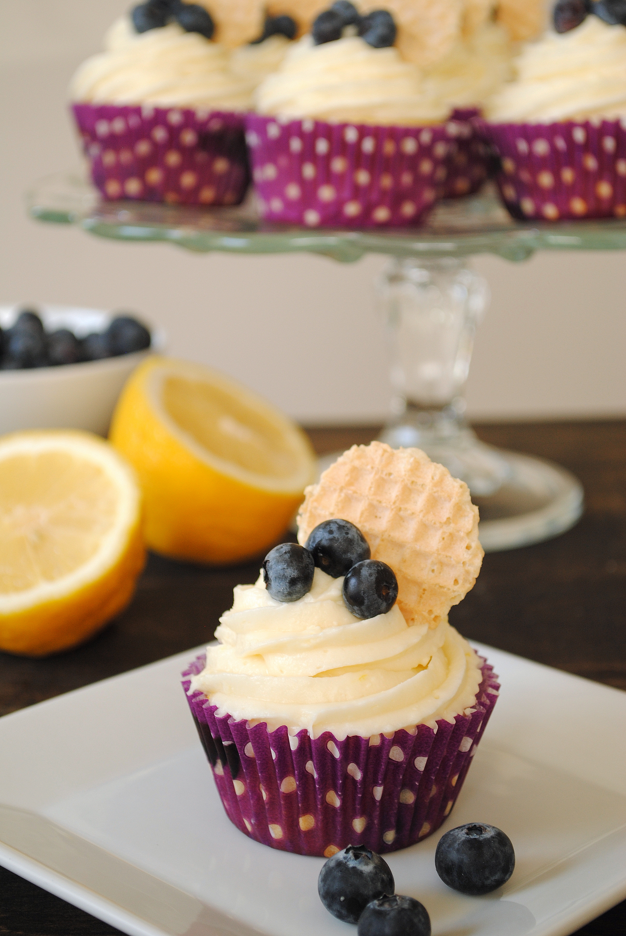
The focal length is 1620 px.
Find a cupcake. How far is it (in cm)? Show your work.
Location: (349, 666)
Opposite edges: (298, 852), (408, 450)
Apparent span = sqrt((408 - 298)**2 + (852 - 450)**2) = 417 px
True span ~ 8.8 cm
Distance from the camera = focal length * true span / apparent span = 1620 * 8.8 / 417 = 34.2 cm
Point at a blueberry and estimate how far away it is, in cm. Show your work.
Location: (474, 858)
Opposite edges: (435, 859), (515, 857)
Apparent span = sqrt((515 - 435)**2 + (859 - 857)**2) = 80 px
True span ~ 1.6 cm
Distance from the camera = focal length * true span / apparent span = 1620 * 1.6 / 80 = 32.4 cm
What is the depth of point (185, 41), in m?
0.547
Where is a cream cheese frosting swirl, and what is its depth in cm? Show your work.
Location: (333, 665)
Opposite edges: (207, 650), (479, 681)
Apparent span = sqrt((479 - 207)**2 + (681 - 650)**2) = 274 px
True span ~ 5.8 cm
Distance from the camera = focal length * true span / apparent span = 1620 * 5.8 / 274 = 34.3 cm
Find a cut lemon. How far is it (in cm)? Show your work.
Location: (209, 461)
Opposite edges: (138, 368), (271, 544)
Apparent span = sqrt((271 - 138)**2 + (544 - 368)**2) = 221 px
True span ~ 6.9 cm
Distance from the camera = focal length * true span / apparent span = 1620 * 6.9 / 221 = 50.6 cm
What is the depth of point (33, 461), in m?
0.465
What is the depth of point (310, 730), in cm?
33.4
